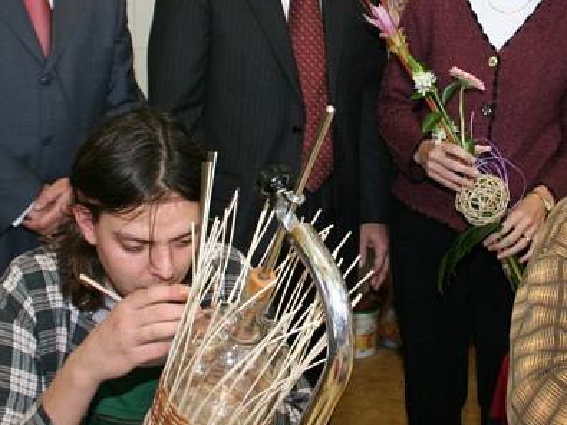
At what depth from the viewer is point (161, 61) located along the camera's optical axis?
8.68ft

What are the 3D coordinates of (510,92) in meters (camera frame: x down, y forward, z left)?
(-0.31, 2.64, -0.58)

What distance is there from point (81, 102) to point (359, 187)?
0.81 m

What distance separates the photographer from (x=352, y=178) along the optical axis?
9.40 feet

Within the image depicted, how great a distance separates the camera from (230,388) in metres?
1.27

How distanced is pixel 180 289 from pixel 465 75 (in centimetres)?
131

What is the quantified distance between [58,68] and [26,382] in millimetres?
1198

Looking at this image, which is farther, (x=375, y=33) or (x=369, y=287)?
(x=369, y=287)

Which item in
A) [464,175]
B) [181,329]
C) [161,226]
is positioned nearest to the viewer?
[181,329]

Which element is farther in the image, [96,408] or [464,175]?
[464,175]

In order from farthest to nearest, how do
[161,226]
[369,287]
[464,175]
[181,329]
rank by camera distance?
[369,287] > [464,175] > [161,226] > [181,329]

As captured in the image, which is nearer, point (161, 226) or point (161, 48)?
point (161, 226)

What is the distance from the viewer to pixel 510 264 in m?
2.48

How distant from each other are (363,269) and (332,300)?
2008mm

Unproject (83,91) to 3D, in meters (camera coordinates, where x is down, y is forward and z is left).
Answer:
(-0.31, 2.68, 0.51)

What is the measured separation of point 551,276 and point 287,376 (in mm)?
675

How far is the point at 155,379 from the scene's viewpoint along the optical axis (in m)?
1.71

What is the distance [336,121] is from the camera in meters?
2.75

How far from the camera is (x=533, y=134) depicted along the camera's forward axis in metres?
2.67

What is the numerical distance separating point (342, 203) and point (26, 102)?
0.86m

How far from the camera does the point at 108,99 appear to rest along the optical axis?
278cm

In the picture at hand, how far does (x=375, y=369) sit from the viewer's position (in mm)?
4566

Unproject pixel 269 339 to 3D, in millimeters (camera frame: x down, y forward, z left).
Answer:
(156, 1296, 17)
